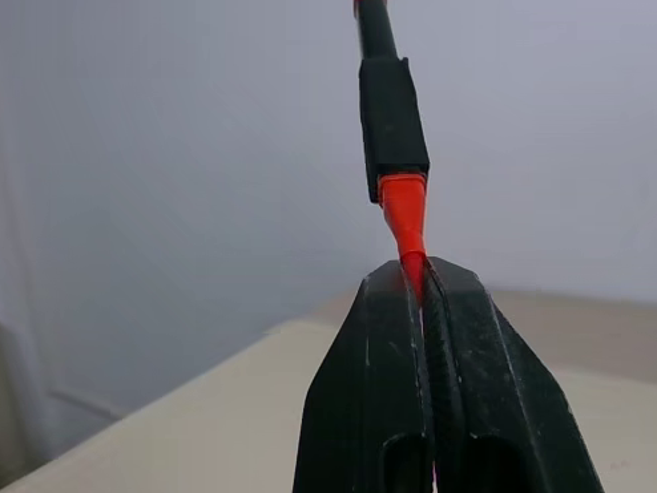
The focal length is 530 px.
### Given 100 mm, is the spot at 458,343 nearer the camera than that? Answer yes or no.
yes

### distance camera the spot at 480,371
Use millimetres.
approximately 64 mm

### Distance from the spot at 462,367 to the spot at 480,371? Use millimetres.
approximately 2 mm

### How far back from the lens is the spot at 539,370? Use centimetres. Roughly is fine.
approximately 7 cm

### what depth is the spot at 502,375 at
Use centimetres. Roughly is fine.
approximately 6 cm

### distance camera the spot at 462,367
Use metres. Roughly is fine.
approximately 0.07 m

